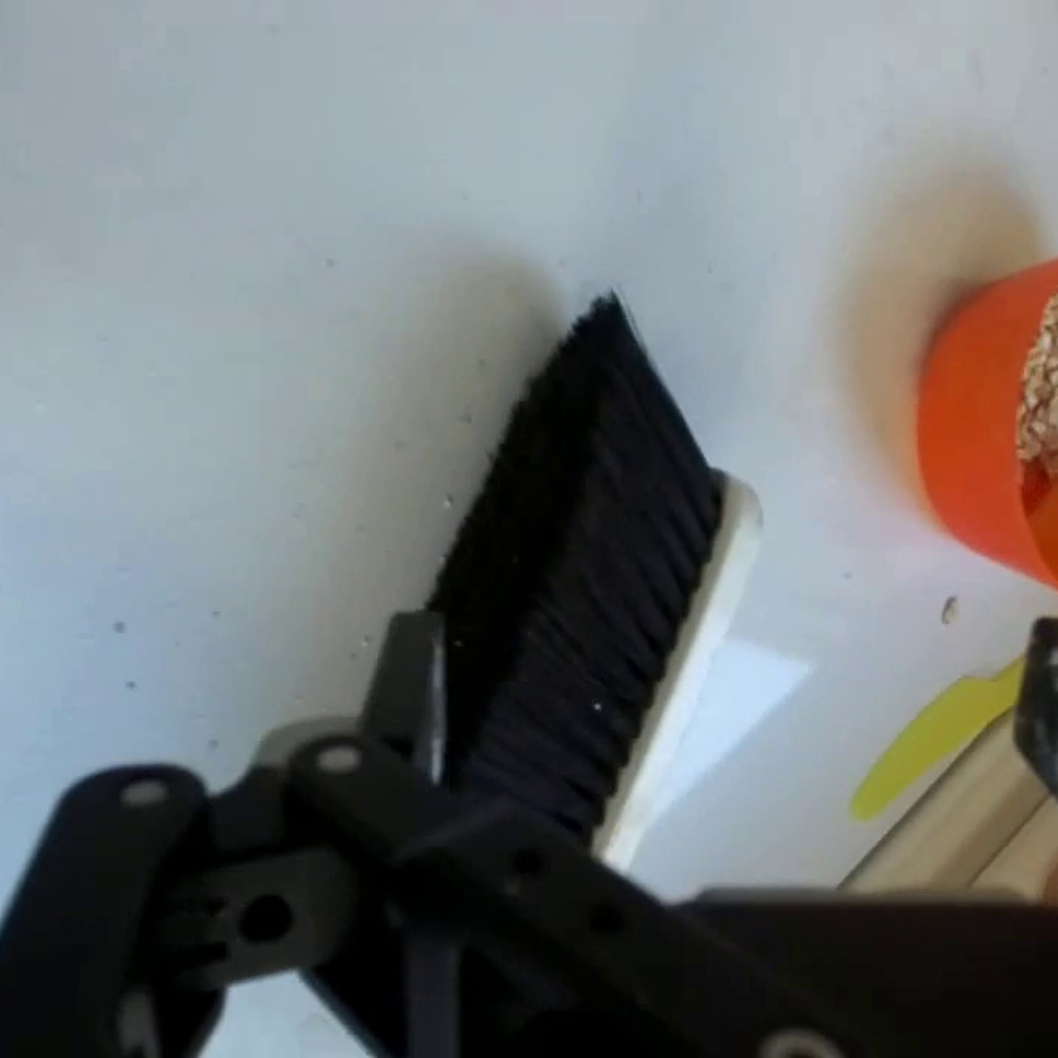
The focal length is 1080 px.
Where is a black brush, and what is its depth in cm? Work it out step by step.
Location: (581, 553)
Endpoints: (466, 515), (692, 606)
Size in the image = sqrt((692 - 466)^2 + (606 - 515)^2) = 244 px
Physical size: about 6.6 cm
Depth = focal length * physical size / size in the image = 1080 * 6.6 / 244 = 29.2 cm
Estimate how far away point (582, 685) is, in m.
0.280
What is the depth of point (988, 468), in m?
0.331
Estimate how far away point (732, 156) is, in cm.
31.5
